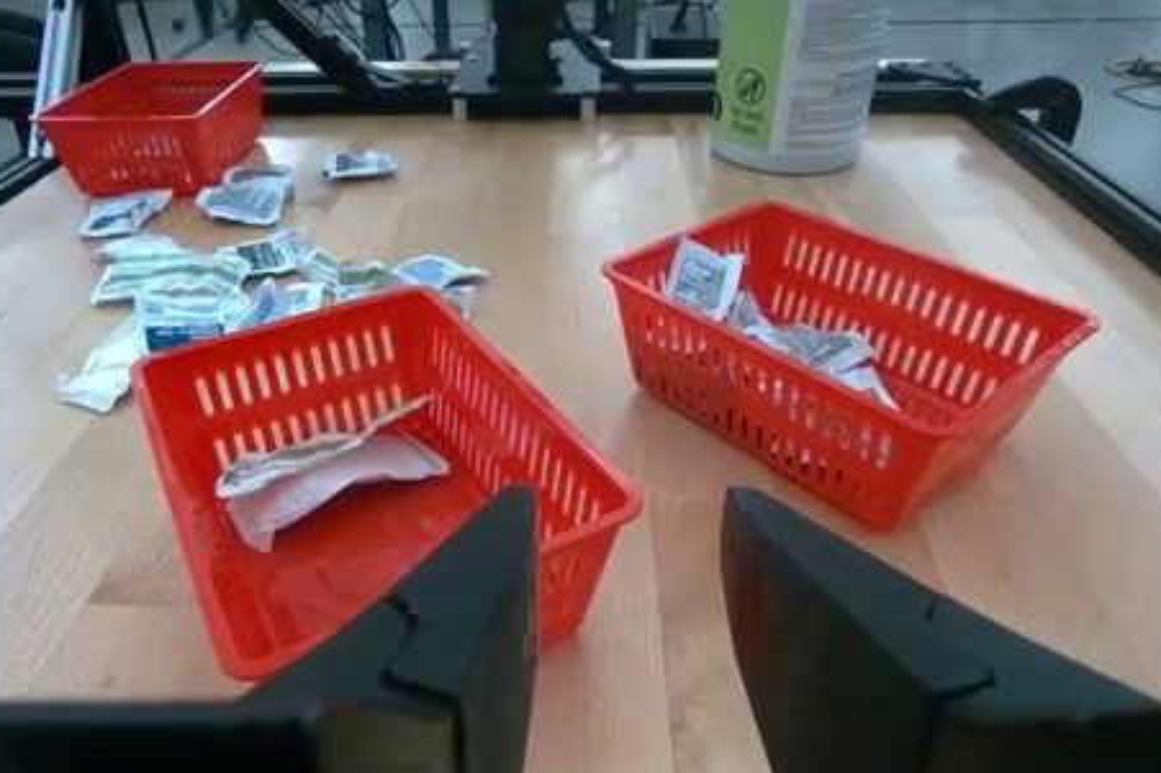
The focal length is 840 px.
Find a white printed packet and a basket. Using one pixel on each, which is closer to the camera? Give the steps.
White printed packet: at (116, 217), depth ≈ 52.1 cm
Basket: at (972, 337), depth ≈ 33.0 cm
Comparison: 33.0 < 52.1
Answer: basket
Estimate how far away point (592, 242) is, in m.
0.486
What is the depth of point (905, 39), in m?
3.183
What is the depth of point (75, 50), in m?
0.647
